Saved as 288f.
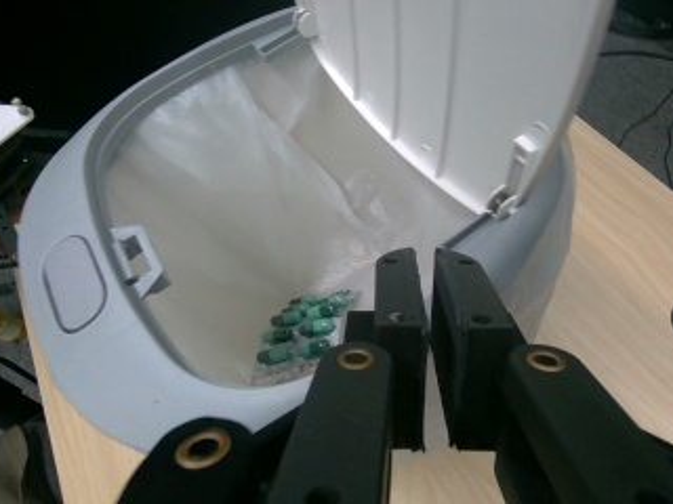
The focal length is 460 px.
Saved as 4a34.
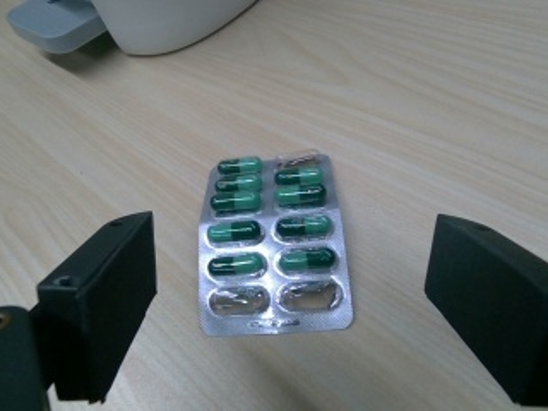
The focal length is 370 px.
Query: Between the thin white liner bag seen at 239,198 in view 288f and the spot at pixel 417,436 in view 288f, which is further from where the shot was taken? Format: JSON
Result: {"result": "thin white liner bag seen at 239,198 in view 288f"}
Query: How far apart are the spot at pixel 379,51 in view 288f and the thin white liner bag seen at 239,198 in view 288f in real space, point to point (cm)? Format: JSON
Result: {"result_cm": 12.3}
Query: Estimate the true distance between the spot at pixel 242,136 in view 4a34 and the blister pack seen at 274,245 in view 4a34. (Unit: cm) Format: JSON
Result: {"result_cm": 7.1}
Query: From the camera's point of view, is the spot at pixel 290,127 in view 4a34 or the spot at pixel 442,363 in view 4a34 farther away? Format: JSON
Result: {"result": "spot at pixel 290,127 in view 4a34"}
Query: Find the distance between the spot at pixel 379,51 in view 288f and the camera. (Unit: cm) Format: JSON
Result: {"result_cm": 18.9}
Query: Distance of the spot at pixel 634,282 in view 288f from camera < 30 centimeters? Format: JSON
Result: {"result": false}
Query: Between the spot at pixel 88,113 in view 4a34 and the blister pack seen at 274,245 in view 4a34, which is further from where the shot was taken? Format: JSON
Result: {"result": "spot at pixel 88,113 in view 4a34"}
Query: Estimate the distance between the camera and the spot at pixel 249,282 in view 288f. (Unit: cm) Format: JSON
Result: {"result_cm": 29.2}
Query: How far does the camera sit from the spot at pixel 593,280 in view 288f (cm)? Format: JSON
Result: {"result_cm": 38.1}
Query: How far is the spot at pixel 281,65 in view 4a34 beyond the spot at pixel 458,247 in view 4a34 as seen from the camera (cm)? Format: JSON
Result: {"result_cm": 13.1}
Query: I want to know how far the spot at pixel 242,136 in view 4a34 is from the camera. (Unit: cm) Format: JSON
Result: {"result_cm": 19.1}
